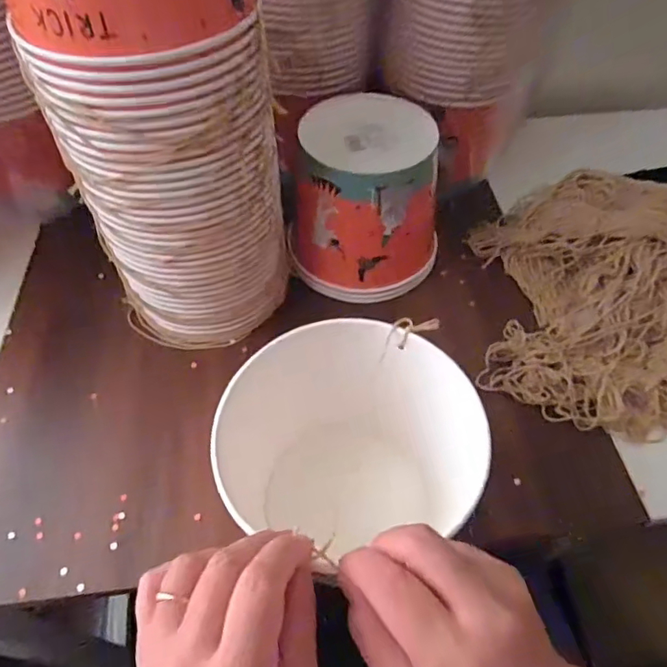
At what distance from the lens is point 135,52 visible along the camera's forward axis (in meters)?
0.303

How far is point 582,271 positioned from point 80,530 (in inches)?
20.25

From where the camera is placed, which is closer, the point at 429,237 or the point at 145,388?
the point at 145,388

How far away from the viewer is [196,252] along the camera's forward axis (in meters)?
0.430

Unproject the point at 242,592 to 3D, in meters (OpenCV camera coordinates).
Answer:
(-0.038, 0.107, 0.212)

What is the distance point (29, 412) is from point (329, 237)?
32.1 cm

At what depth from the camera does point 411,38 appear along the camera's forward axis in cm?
50.5

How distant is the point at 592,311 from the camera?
19.53 inches

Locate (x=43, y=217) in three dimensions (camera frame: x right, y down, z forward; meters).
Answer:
(-0.354, -0.142, 0.627)

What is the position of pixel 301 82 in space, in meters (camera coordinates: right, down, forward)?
(-0.032, -0.253, 0.520)

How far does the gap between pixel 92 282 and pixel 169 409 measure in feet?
0.637

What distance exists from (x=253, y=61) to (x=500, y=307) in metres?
0.339

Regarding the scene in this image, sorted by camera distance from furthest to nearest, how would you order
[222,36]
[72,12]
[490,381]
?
[490,381], [222,36], [72,12]

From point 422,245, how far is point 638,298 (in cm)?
20.9

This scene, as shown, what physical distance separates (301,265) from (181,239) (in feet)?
0.501

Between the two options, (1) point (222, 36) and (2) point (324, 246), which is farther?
(2) point (324, 246)

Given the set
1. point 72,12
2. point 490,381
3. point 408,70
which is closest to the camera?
point 72,12

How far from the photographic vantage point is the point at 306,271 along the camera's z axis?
21.33 inches

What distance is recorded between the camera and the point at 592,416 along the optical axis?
456 millimetres

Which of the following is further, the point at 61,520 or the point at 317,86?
the point at 317,86

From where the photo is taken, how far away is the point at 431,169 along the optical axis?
467 mm

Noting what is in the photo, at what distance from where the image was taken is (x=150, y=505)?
422 mm

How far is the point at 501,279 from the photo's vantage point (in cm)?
56.1
